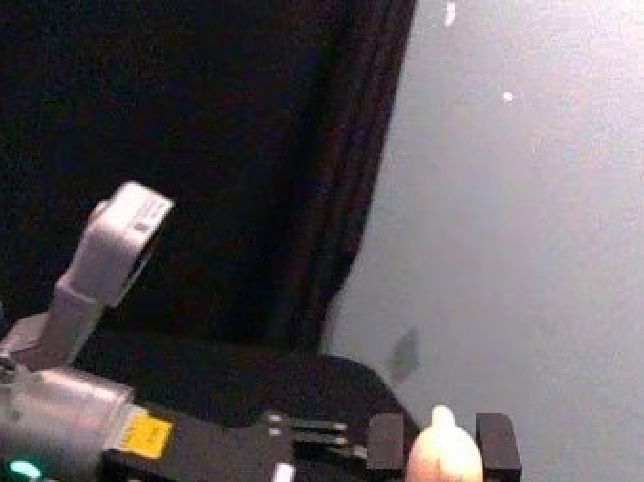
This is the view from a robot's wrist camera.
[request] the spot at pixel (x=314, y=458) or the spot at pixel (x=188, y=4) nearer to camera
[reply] The spot at pixel (x=314, y=458).
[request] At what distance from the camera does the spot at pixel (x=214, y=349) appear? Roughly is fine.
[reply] 89 centimetres.
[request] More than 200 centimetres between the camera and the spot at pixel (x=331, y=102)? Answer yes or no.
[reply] No.
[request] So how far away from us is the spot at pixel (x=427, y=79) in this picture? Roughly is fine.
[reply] 95 centimetres.
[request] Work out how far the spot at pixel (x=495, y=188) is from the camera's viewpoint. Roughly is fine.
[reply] 77 centimetres.
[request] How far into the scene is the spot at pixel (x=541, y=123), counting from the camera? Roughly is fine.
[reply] 71 centimetres.
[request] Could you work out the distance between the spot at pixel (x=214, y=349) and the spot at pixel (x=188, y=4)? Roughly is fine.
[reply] 42 centimetres.
